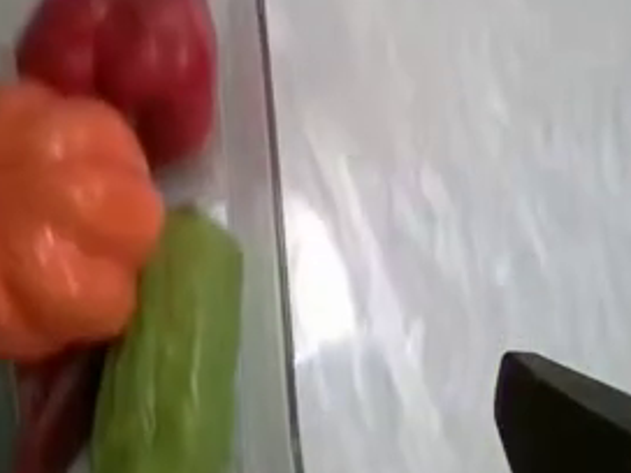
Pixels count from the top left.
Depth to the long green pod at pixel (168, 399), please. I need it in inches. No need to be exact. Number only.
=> 9
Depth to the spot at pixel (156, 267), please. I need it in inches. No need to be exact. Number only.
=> 10
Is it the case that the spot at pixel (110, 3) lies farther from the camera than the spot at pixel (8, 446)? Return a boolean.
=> true
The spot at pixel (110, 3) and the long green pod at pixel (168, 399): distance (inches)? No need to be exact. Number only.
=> 5
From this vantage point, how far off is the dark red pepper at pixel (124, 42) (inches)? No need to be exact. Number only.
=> 10
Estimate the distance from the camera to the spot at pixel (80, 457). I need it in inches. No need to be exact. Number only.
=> 11
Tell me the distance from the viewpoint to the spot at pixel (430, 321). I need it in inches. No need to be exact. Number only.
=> 12
